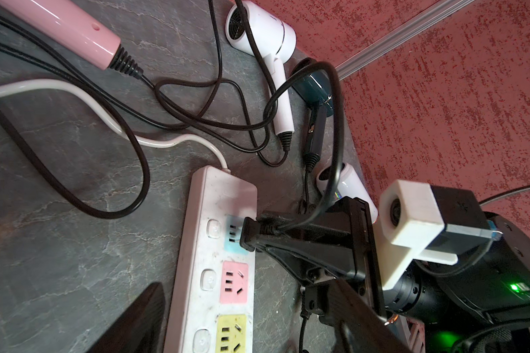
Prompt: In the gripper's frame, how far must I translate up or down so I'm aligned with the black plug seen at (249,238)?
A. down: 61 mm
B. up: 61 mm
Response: A

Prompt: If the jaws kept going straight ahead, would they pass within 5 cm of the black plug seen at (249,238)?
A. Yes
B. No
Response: B

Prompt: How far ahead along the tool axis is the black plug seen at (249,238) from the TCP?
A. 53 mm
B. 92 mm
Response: B

